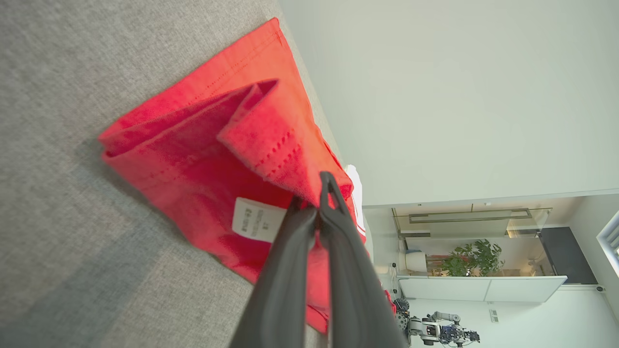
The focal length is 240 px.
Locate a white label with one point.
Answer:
[257, 220]

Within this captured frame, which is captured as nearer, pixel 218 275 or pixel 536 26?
pixel 218 275

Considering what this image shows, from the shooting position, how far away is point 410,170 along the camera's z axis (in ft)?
2.53

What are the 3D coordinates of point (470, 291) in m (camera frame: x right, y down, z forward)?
(1.953, 1.501, 2.811)

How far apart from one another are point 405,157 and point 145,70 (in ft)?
2.42

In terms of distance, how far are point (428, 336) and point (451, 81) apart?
2.99 metres

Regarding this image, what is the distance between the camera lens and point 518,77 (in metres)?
0.53

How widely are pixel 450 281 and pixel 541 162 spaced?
273.0 cm

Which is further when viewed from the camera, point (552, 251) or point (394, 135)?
point (552, 251)

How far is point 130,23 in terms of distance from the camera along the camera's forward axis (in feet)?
0.35

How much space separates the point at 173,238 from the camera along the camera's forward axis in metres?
0.12

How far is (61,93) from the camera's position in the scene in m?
0.08

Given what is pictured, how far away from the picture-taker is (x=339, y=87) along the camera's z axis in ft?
2.13

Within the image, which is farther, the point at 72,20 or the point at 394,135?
the point at 394,135

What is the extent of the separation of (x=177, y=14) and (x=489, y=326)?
12.701 feet

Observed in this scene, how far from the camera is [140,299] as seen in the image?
0.335 feet

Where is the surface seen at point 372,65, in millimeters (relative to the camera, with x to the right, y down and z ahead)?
(159, -260, 597)

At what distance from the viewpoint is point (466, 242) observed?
3852 mm
